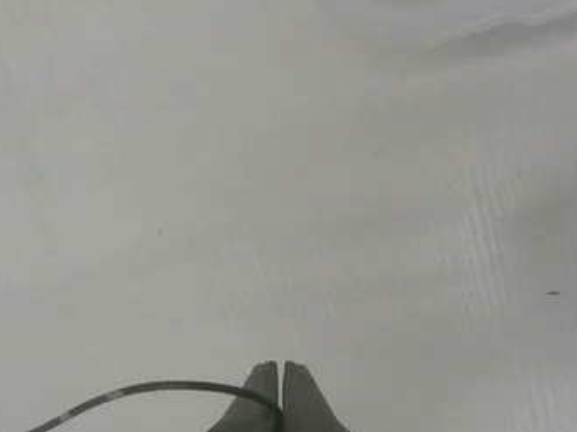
The camera is separated from the point at <311, 18> by 34.7 centimeters.
The camera sees the point at <394, 326> at a depth of 33.8 centimeters.
Ranking the point at <309, 145> and the point at <30, 101> by depth, the farther comes out as the point at <30, 101>.
Along the camera's viewing axis, the point at <150, 199> is 39.5 centimeters out.
The real-world distance between the point at <237, 352> and the point at <142, 258> is approximately 8.1 centimeters.
Measured point to point, the point at <150, 199> and the point at <311, 18> are 13.4 centimeters apart.
The distance from the camera to the point at <142, 258> comes out to 40.0 centimeters.
